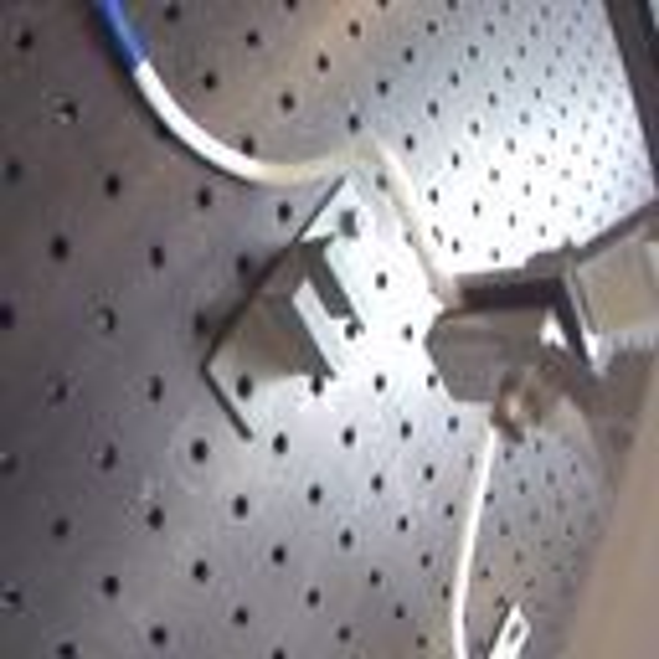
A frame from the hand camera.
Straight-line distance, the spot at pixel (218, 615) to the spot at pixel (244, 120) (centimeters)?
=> I'd say 14.1 centimeters.
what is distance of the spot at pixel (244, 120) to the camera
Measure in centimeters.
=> Its depth is about 19.7 centimeters.
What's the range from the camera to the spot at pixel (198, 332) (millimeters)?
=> 190 millimeters, roughly.
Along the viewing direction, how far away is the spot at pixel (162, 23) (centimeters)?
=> Its depth is about 17.6 centimeters.
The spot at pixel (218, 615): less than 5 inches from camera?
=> No
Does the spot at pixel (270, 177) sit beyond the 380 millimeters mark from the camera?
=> No
